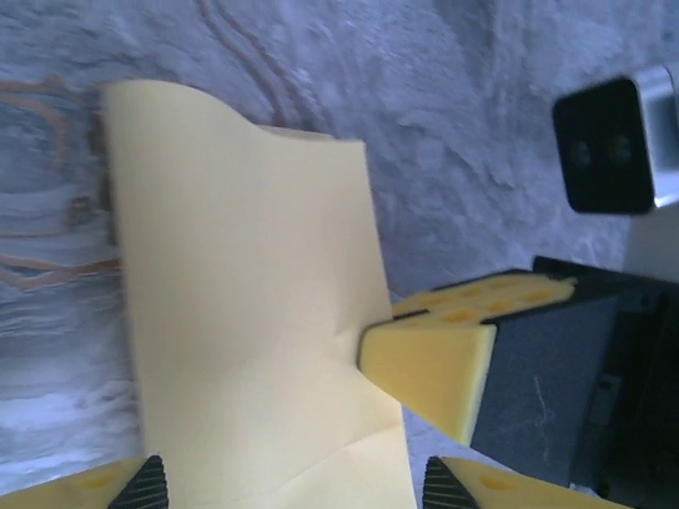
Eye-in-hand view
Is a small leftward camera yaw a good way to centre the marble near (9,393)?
Yes
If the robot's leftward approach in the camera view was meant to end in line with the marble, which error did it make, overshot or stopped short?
Stopped short
